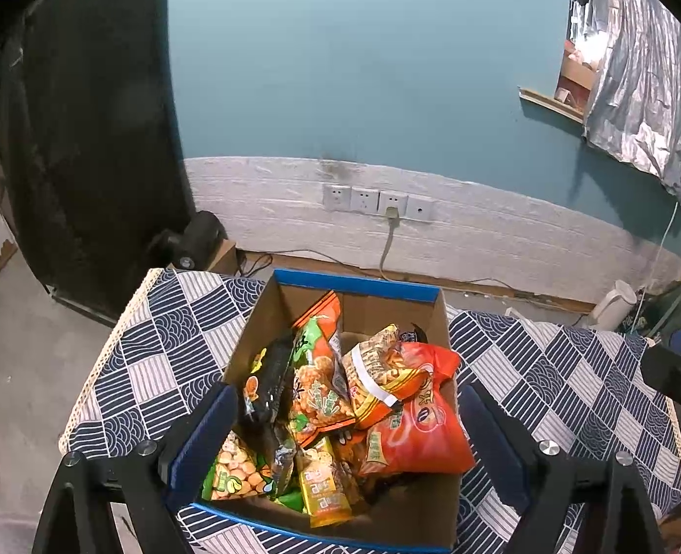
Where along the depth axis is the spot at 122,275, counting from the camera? about 74.3 cm
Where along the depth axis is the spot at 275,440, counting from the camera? about 25.5 cm
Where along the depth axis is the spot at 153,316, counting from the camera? about 45.2 cm
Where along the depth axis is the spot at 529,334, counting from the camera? about 43.9 cm
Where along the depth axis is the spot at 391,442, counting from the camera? about 23.5 cm
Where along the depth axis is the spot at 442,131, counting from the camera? about 71.8 cm
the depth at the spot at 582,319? about 95.2 cm
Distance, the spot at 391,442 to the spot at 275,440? about 11.1 cm
